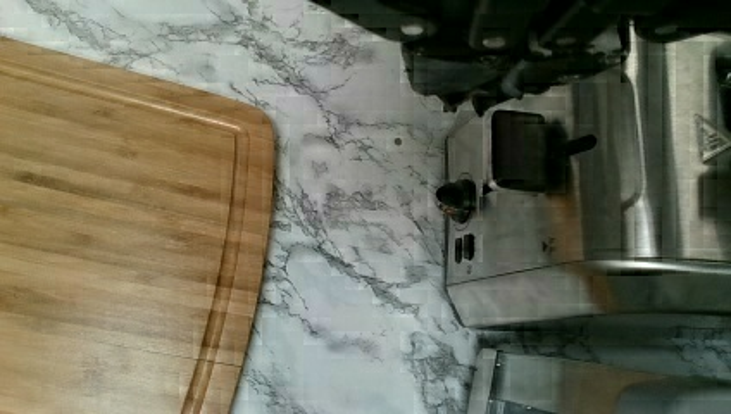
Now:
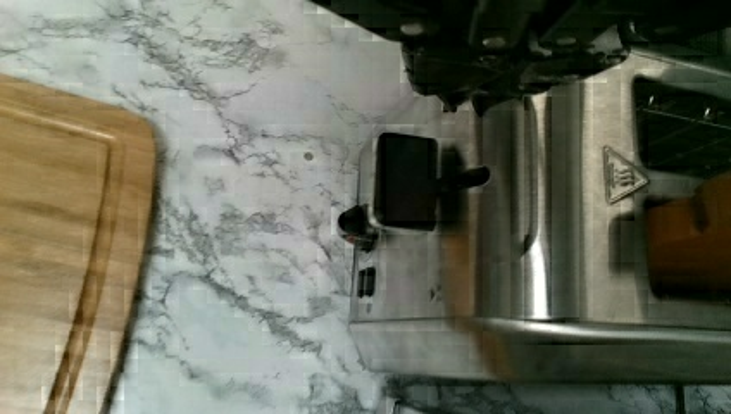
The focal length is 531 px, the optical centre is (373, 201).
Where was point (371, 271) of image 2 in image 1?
[469, 237]
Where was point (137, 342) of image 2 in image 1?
[264, 303]
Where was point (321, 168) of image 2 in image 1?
[409, 151]
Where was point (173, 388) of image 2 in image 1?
[296, 343]
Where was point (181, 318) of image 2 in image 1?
[300, 282]
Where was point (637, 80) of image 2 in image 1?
[717, 59]
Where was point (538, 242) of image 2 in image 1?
[643, 194]
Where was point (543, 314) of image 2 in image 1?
[652, 254]
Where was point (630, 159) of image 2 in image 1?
[716, 125]
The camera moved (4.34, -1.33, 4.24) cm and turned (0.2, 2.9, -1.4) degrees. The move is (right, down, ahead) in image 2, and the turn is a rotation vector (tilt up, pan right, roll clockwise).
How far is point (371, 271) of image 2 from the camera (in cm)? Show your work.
Same point in image 1: (469, 237)
Lens distortion: small
Corrected for the turn = (469, 237) rotated by (-0.2, -2.9, 1.4) degrees = (441, 241)
Disparity in x = 441 - 371 = 70 px
Pixels from centre = 441 - 373 = 68 px
Depth = (focal length * move right - pixels from centre * move ahead) / disparity = (531 * 4.34 - 68 * 4.24) / 70 = (2304.54 - 288.32) / 70 = 2016.22 / 70 = 28.8 cm
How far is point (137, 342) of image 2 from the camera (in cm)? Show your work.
Same point in image 1: (264, 303)
Lens distortion: small
Corrected for the turn = (264, 303) rotated by (-0.2, -2.9, 1.4) degrees = (233, 303)
Disparity in x = 233 - 137 = 96 px
Pixels from centre = 233 - 373 = -140 px
Depth = (focal length * move right - pixels from centre * move ahead) / disparity = (531 * 4.34 - (-140) * 4.24) / 96 = (2304.54 - (-593.6)) / 96 = 2898.14 / 96 = 30.2 cm
